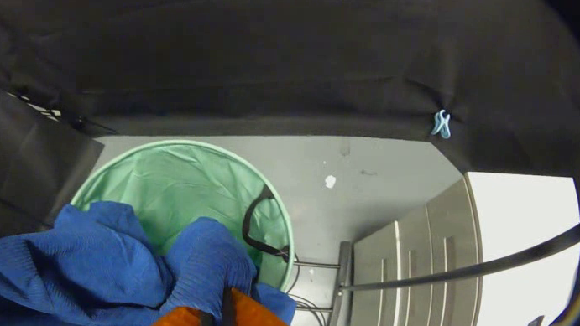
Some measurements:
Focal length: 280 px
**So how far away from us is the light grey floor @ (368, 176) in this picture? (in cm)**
Looking through the camera, the light grey floor @ (368, 176) is about 95.3 cm away.

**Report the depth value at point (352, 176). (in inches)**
Point (352, 176) has a depth from the camera of 37.3 in.

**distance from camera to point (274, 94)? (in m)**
The distance between the lens and point (274, 94) is 0.824 m.

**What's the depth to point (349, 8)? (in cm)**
Point (349, 8) is at a depth of 56.4 cm.

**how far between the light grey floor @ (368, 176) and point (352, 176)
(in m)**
Taking depth into account, the light grey floor @ (368, 176) and point (352, 176) are 0.063 m apart.

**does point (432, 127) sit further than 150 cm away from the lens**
no

